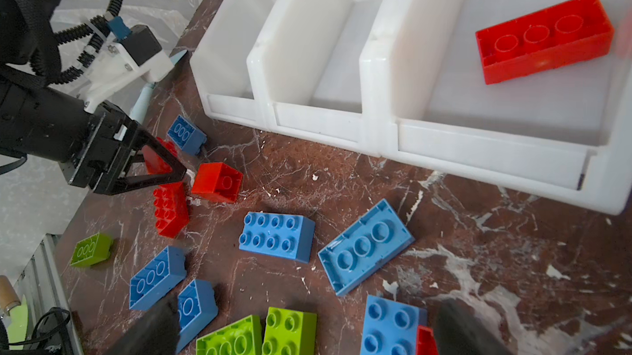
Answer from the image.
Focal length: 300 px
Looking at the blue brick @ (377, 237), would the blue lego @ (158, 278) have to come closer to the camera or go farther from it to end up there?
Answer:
Closer
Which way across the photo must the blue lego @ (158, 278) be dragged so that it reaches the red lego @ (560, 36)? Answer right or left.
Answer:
Right
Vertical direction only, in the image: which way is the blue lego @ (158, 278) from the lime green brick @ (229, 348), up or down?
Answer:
Up
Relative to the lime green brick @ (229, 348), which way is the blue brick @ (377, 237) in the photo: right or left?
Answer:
Right
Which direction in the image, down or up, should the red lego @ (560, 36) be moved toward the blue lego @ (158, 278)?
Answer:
Down
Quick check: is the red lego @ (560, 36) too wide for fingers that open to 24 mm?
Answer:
Yes
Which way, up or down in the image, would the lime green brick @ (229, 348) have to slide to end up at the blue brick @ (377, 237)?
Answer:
Up
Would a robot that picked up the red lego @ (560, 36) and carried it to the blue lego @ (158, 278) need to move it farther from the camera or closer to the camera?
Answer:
Farther
